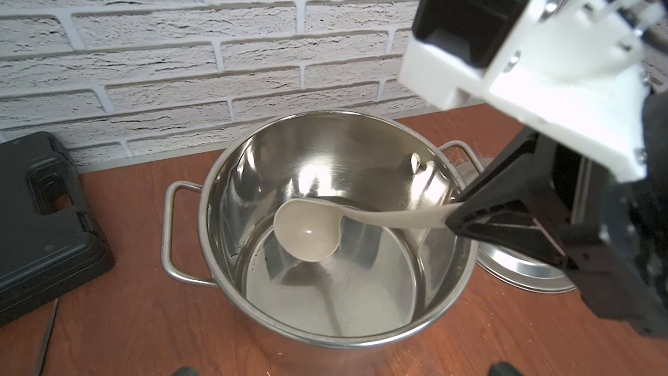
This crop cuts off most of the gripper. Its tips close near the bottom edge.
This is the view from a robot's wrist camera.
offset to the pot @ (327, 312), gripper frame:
2.4 cm to the left; 20.1 cm down; 22.2 cm forward
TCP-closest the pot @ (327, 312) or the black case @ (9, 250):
the pot
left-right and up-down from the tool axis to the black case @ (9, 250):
37.3 cm to the left; 10.5 cm down
